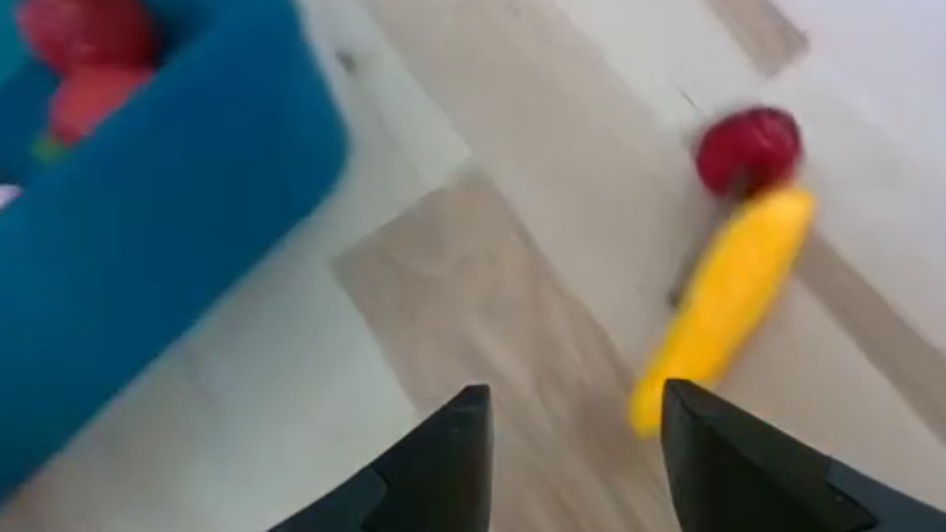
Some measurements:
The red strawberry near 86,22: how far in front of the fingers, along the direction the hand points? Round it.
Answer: 8 cm.
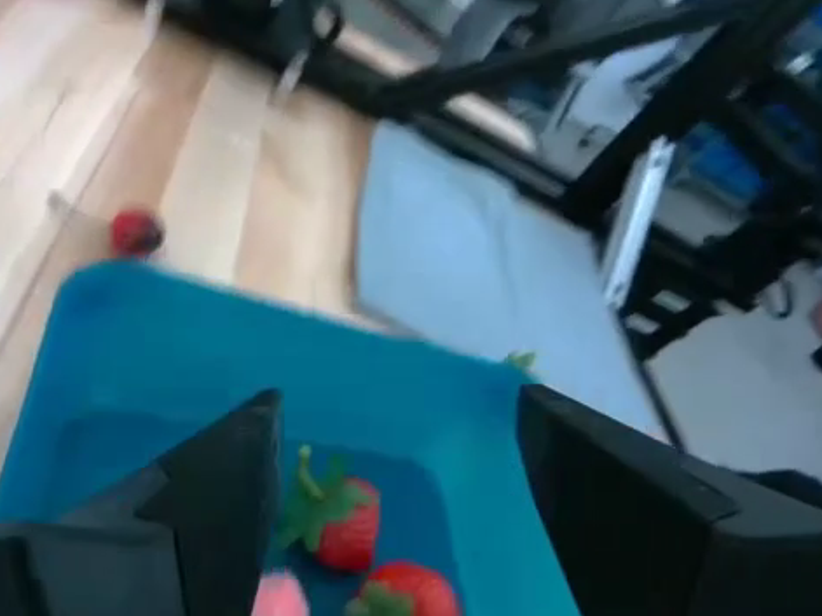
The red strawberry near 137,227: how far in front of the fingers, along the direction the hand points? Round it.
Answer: 15 cm.
